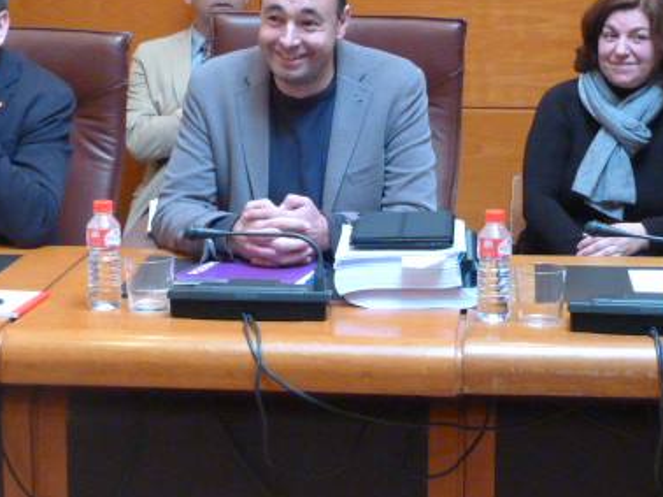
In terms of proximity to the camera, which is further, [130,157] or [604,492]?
[130,157]

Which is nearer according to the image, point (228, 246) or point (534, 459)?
point (534, 459)

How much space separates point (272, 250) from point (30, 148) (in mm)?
659

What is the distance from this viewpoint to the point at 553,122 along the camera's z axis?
129 inches

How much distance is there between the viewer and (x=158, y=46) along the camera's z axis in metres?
3.92

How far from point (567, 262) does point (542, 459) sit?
52cm

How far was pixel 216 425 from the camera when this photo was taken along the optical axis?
1.99m

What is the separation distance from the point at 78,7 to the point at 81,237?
146cm

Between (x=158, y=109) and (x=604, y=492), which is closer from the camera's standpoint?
(x=604, y=492)

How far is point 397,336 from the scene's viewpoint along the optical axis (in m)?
1.90

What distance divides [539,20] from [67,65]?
1603 millimetres

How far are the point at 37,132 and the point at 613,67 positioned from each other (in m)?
1.31

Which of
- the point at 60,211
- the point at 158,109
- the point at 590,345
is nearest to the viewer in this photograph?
the point at 590,345

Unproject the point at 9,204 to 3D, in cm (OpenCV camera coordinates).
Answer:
(-56, -8, 252)

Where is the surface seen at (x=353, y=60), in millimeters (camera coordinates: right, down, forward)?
(41, -353, 2704)

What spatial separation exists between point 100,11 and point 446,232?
239 cm

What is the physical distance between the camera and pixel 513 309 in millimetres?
2034

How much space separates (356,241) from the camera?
2.12 m

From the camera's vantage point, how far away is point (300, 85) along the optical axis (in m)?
2.66

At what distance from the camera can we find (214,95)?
2.67m

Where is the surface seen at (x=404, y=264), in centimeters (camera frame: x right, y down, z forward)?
(10, 2, 207)

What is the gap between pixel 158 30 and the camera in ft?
13.8

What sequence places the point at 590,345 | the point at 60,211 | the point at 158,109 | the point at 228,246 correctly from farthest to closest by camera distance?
the point at 158,109 > the point at 60,211 > the point at 228,246 > the point at 590,345
